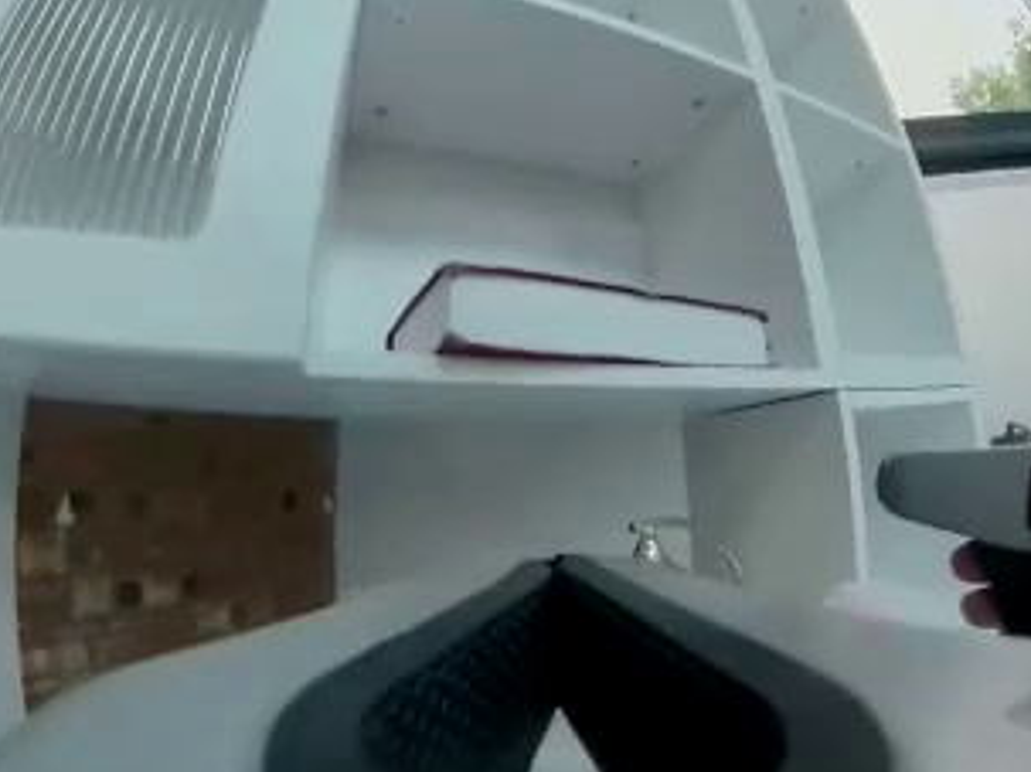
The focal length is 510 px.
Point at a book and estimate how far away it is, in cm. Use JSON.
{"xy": [467, 314], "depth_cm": 27.9}
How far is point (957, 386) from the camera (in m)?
0.48
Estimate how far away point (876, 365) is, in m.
0.43
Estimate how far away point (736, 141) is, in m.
0.51
